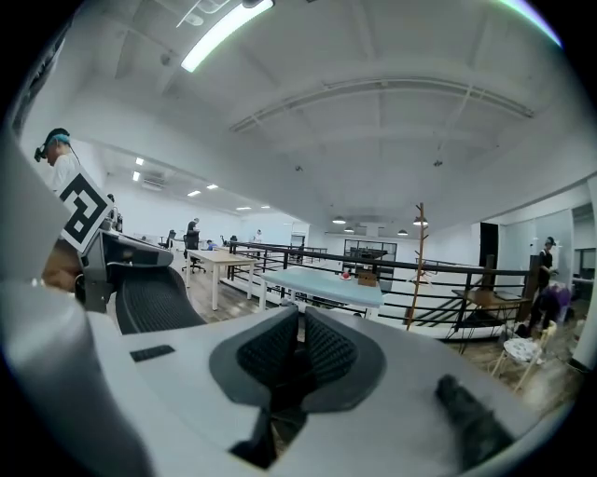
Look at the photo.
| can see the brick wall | No |
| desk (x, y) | (x=326, y=284) |
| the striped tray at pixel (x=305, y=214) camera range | Can't see any striped tray |
